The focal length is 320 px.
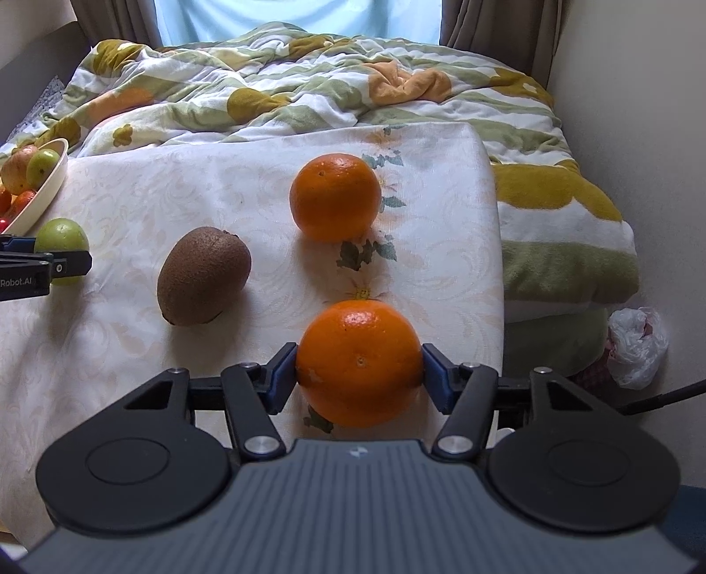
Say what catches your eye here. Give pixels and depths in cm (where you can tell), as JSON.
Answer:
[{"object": "brown kiwi", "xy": [203, 275], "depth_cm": 15.8}, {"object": "orange", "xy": [358, 362], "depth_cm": 11.4}, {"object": "striped blanket", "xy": [287, 84], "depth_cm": 72.7}, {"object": "white plastic bag", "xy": [638, 345]}]

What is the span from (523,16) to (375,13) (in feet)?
1.95

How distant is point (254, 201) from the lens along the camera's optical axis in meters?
0.24

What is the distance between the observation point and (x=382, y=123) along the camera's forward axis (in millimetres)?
632

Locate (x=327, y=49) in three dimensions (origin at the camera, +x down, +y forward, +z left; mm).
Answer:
(-670, 833, 87)

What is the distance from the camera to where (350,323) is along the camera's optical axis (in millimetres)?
121

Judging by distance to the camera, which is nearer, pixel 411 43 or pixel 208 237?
pixel 208 237

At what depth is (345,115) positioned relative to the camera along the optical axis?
595mm

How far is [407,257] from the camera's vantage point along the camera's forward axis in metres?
0.20

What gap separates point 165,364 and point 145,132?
2.270 ft

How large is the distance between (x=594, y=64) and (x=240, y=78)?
95.6 centimetres

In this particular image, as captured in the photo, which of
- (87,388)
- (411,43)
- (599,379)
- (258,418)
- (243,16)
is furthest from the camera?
(243,16)

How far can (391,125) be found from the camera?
28.2 centimetres

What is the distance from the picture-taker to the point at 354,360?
0.11m

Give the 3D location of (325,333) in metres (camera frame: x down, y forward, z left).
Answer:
(0.023, 0.122, 0.012)

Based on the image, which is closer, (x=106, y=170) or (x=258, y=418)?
(x=258, y=418)

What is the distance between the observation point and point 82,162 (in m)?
0.29

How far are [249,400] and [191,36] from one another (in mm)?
1748
